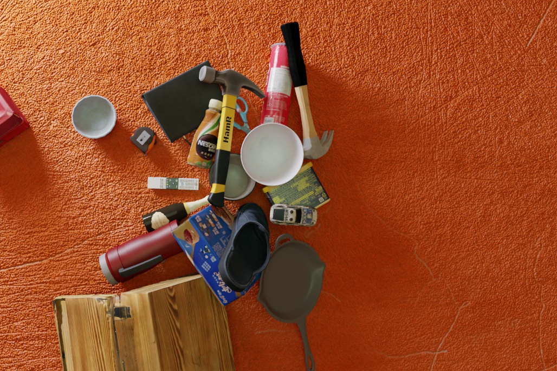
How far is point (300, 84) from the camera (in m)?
1.180
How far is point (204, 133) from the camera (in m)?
1.161
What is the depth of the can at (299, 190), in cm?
121.1
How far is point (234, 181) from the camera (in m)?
1.177
